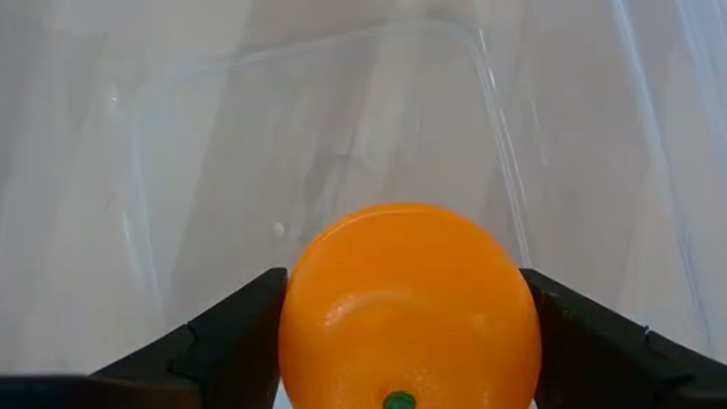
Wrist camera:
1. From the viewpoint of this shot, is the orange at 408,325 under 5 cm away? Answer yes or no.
no
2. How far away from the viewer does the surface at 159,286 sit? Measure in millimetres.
151 mm
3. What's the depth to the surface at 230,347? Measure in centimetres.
6.8 cm
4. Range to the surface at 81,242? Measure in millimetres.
154 mm
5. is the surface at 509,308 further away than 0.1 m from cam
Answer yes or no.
no
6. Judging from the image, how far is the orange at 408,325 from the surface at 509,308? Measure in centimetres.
1.9 cm
